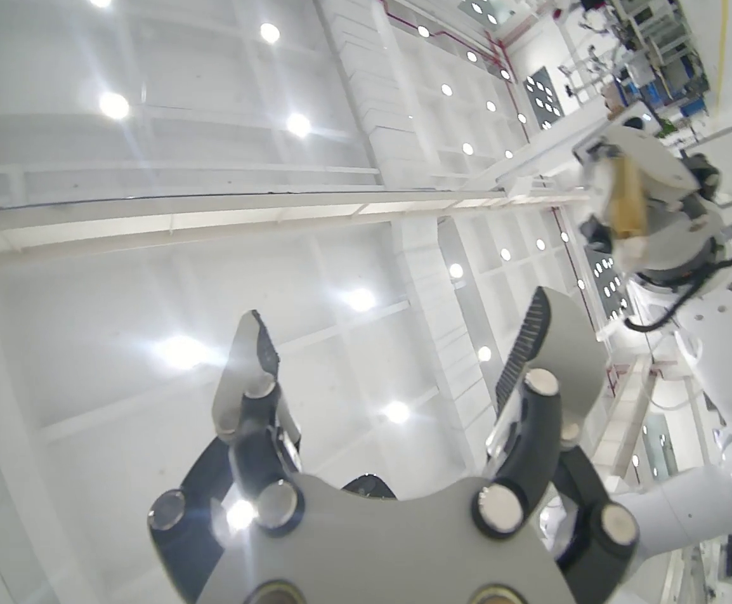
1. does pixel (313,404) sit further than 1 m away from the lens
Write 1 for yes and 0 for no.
1
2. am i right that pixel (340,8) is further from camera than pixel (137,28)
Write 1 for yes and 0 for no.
1
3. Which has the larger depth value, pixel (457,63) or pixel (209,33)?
Pixel (457,63).
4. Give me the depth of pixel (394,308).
Approximately 3.41 m.
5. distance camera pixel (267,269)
Approximately 2.79 m.
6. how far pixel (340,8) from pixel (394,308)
Approximately 3.71 m.
